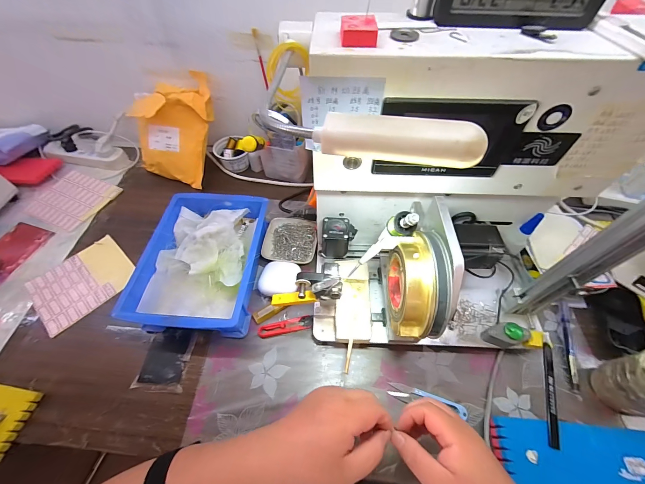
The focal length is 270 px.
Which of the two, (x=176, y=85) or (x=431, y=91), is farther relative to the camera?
(x=176, y=85)

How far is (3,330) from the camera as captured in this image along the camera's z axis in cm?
45.7

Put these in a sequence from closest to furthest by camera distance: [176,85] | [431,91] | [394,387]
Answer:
[431,91], [394,387], [176,85]

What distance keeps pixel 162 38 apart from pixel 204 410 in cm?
62.4

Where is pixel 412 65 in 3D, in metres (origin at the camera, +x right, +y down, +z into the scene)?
(0.074, -0.146, 0.225)

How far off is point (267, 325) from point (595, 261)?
16.99 inches

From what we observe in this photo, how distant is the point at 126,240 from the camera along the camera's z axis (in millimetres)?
564

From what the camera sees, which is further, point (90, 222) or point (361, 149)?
point (90, 222)

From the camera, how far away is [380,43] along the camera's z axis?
231mm

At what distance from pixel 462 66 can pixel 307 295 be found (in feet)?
0.955

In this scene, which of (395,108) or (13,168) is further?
(13,168)

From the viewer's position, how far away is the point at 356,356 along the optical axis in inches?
16.50

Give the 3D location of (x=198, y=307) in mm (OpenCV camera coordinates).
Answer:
(-205, 108, 450)

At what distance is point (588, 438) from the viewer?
1.105 feet

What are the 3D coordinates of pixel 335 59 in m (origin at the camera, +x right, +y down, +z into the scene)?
(0.011, -0.148, 0.220)

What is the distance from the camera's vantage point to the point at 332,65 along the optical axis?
0.225 metres

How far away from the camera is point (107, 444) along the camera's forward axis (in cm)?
36.2

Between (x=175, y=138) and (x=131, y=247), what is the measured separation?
25.1 cm

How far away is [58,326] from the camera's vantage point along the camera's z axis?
456mm

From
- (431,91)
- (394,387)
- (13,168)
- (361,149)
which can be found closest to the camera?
(361,149)

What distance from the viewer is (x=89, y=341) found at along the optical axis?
1.484 feet

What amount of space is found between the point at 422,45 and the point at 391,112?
0.178 feet

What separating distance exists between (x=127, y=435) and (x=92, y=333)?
187mm
